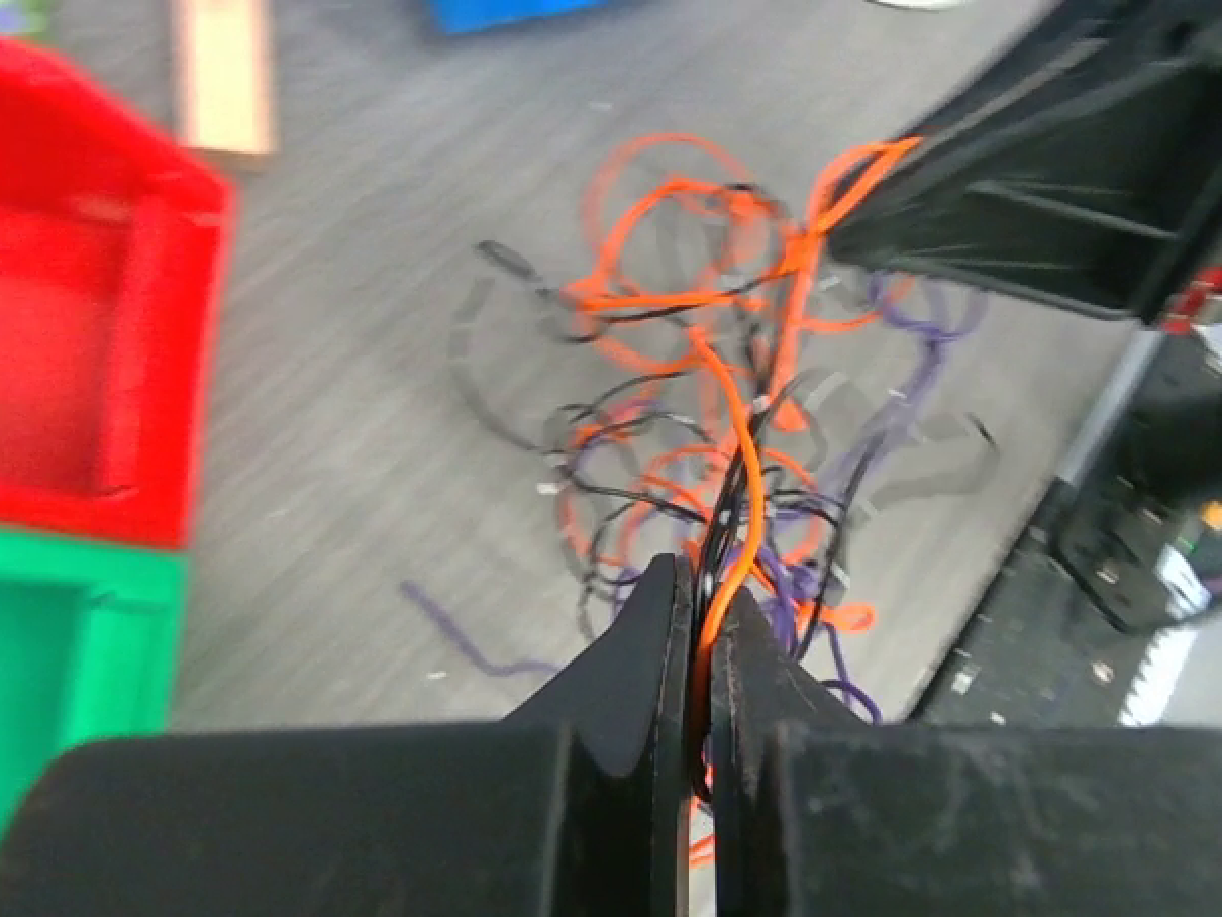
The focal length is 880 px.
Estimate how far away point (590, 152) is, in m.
0.379
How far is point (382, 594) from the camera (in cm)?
31.0
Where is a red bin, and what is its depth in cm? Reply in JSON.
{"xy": [45, 213], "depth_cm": 27.8}
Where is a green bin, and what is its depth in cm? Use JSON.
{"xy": [23, 625], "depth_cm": 25.9}
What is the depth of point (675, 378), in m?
0.379
